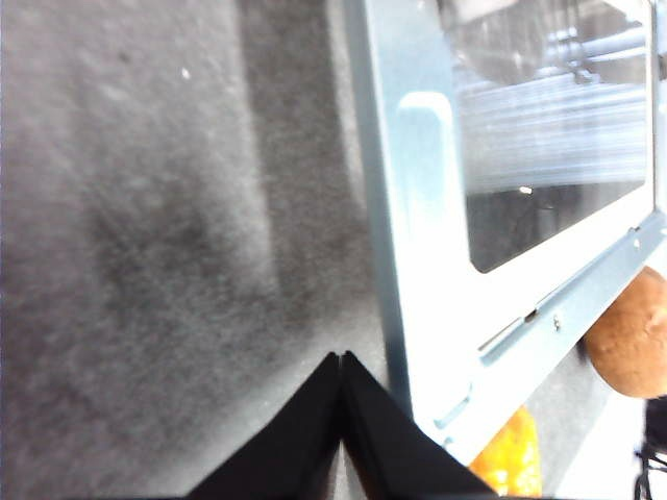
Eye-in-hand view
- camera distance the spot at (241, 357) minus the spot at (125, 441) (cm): 2.1
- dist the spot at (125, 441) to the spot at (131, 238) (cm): 4.3
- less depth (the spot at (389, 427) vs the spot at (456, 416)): spot at (389, 427)
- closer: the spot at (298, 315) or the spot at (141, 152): spot at (141, 152)
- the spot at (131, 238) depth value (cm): 10.0
